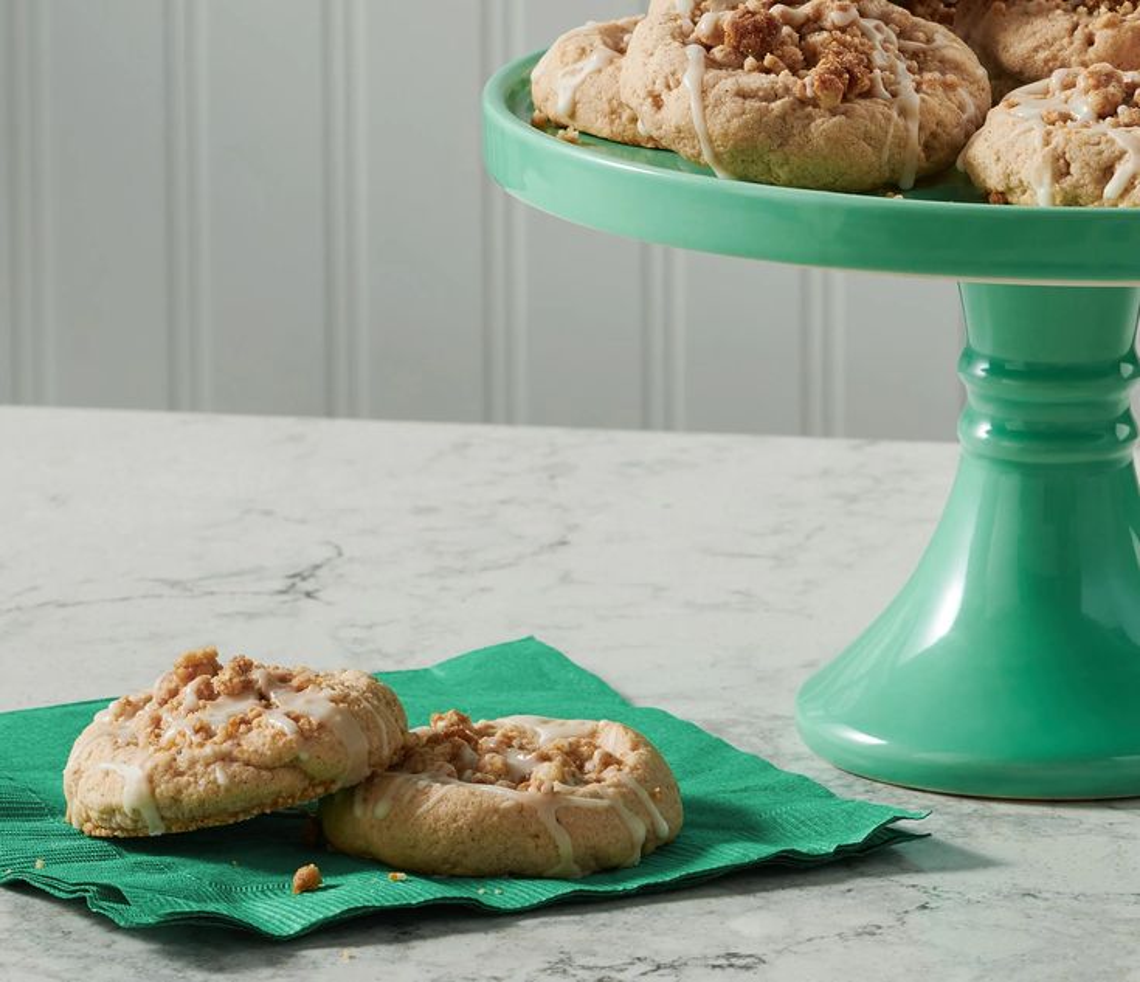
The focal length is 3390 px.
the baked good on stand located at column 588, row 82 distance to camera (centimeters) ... 85.0
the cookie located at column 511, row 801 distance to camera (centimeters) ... 79.0
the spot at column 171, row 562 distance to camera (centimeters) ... 108.7
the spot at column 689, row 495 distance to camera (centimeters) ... 118.4
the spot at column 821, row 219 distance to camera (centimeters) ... 76.9
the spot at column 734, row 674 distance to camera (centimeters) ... 97.4
